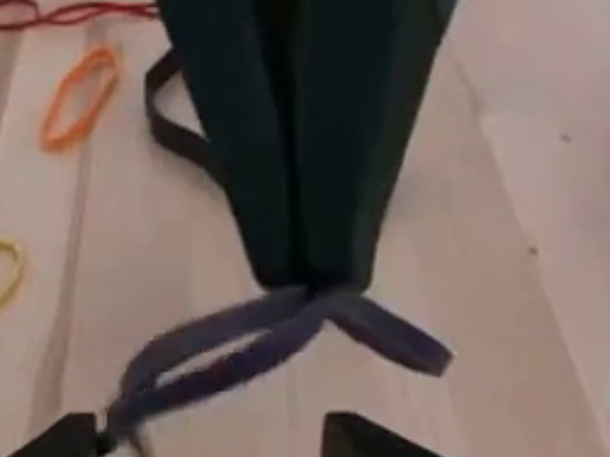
### Which would the camera see as farther away: the point at (23, 93) or the point at (608, 368)?
The point at (23, 93).

### Distance of the point at (217, 37) from the lens?
8.6 cm.

### I want to know how far the point at (44, 346) is from the camera.
28.5 cm.

### Check which of the point at (42, 130) and the point at (261, 178) is farther from the camera.
The point at (42, 130).

### How far is the point at (608, 368) from the point at (42, 130)?
26.3 cm.

